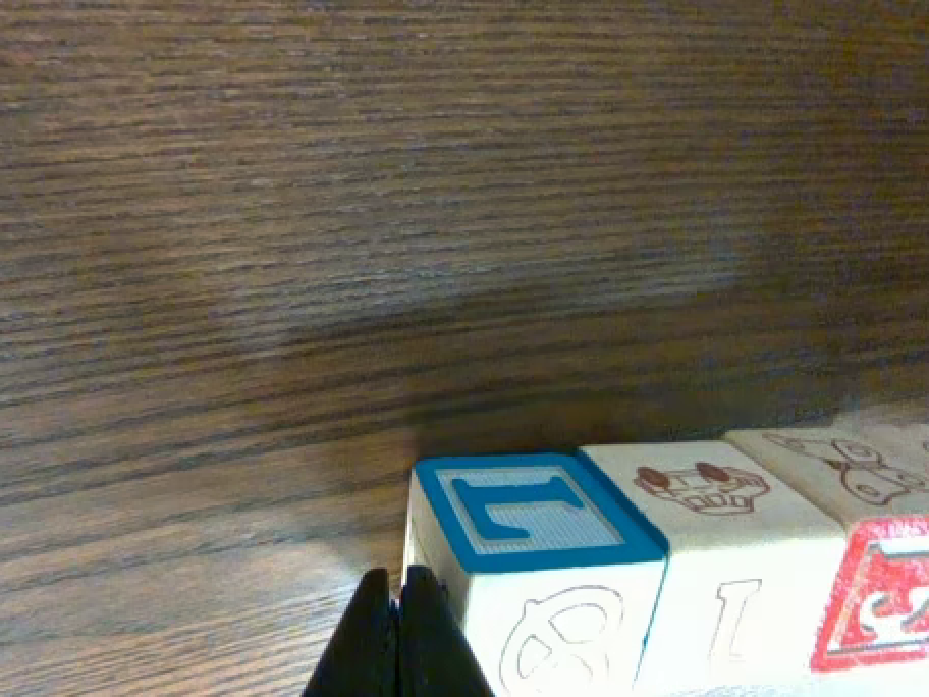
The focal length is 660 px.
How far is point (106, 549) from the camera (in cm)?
9.8
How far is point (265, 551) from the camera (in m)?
0.11
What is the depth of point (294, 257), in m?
0.09
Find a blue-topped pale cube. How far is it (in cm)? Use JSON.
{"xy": [547, 559], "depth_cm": 8.9}
